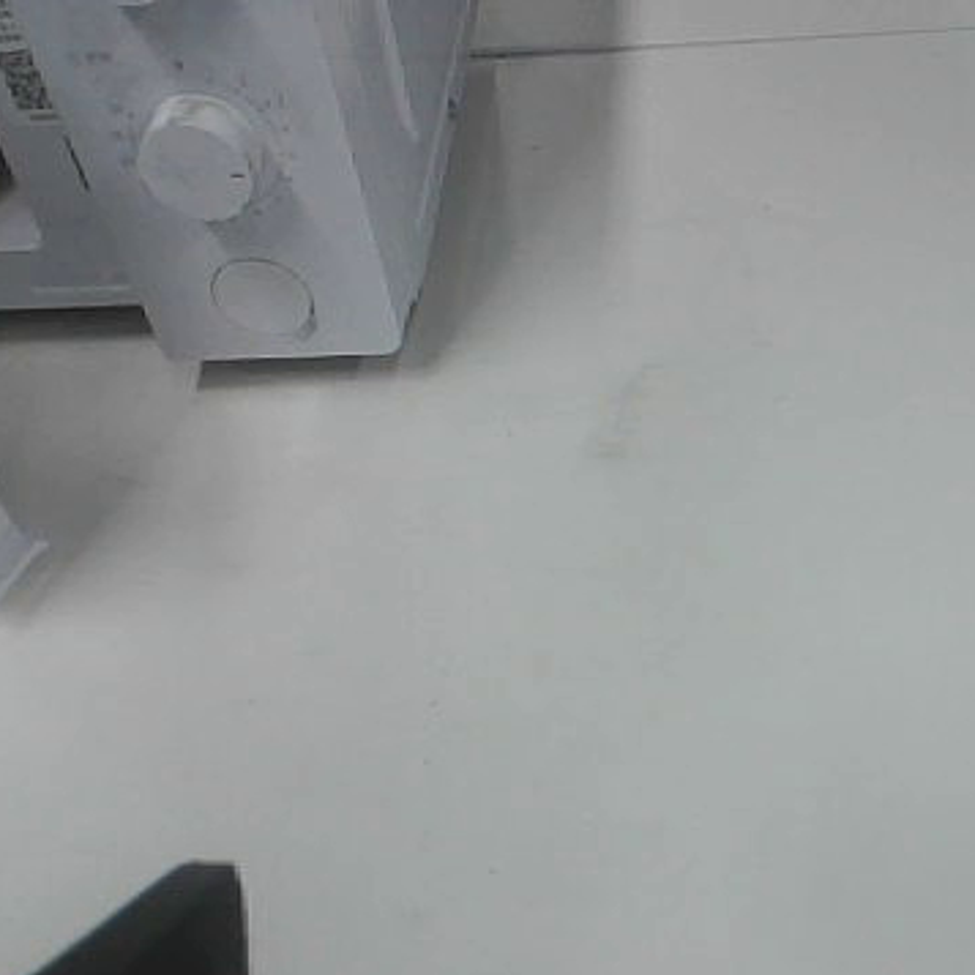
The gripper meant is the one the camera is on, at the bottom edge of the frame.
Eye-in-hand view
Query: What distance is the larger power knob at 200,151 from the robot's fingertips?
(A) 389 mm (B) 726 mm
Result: A
